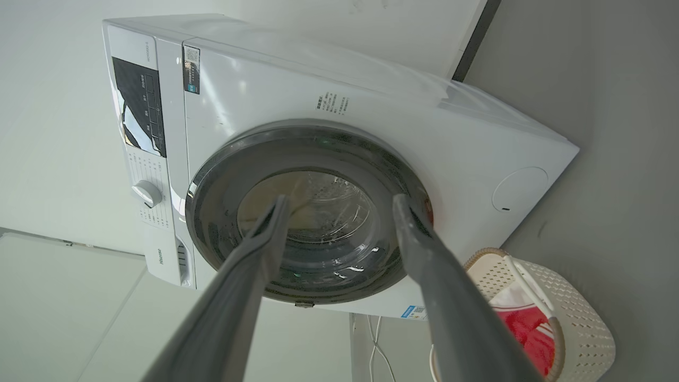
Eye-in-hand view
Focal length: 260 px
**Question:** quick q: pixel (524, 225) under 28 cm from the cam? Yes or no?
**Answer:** no

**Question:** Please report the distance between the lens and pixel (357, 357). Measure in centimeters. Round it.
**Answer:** approximately 135 cm

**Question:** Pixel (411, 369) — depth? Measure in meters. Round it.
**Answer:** approximately 0.94 m

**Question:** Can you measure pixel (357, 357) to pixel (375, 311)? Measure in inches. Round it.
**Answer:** approximately 32 in

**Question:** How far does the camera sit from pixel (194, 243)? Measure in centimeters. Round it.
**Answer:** approximately 54 cm

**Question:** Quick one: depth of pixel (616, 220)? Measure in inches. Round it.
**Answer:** approximately 17 in

